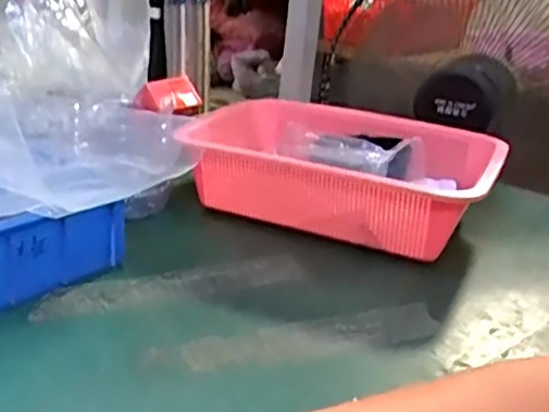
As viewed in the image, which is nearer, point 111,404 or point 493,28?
point 111,404

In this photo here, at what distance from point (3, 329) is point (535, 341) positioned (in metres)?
0.382

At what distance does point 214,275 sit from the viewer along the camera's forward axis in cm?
56.2

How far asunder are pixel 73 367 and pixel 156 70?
45.6cm

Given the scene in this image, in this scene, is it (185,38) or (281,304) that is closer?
(281,304)

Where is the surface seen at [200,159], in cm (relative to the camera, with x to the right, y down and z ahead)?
(-7.0, -4.4, 64.0)

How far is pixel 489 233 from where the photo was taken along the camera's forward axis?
699mm

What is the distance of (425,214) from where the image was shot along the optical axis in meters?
0.564

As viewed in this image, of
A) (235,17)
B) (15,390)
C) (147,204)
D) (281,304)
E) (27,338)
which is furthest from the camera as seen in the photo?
(235,17)

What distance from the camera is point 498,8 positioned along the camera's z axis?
3.990 ft

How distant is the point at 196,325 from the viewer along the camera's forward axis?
0.488 metres

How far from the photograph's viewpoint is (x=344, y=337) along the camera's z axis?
0.491m

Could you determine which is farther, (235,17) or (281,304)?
(235,17)

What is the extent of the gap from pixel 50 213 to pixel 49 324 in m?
0.079

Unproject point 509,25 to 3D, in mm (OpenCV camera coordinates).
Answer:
(415, -320, 1236)

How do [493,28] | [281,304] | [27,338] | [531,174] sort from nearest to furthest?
[27,338] → [281,304] → [531,174] → [493,28]

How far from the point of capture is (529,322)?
20.95 inches

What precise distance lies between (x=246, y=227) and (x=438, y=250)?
181mm

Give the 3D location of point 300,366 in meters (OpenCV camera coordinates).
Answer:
(0.017, 0.108, 0.456)

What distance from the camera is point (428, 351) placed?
1.590 feet

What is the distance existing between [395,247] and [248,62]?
4.804 ft

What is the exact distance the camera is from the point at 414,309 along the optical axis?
0.534 m

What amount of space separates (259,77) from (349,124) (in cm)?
122.3
